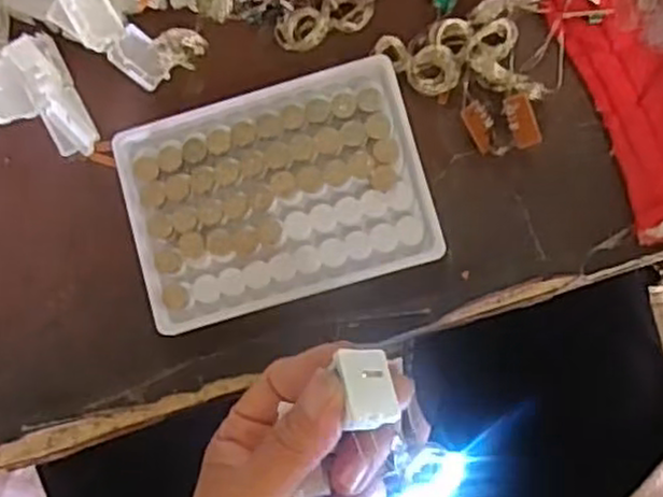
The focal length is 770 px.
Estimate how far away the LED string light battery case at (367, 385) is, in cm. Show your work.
Opposite edges: (367, 348), (367, 431)
Real size ~ 2.9 cm
Size in the image = 431 - 348 = 83 px
Distance from the camera = focal length * real size / size in the image = 770 * 2.9 / 83 = 26.9 cm
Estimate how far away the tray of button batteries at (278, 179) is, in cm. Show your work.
Opposite edges: (133, 237), (420, 156)
Real size ~ 13.3 cm
Size in the image = sqrt((420 - 133)**2 + (237 - 156)**2) = 298 px
Distance from the camera = focal length * real size / size in the image = 770 * 13.3 / 298 = 34.4 cm
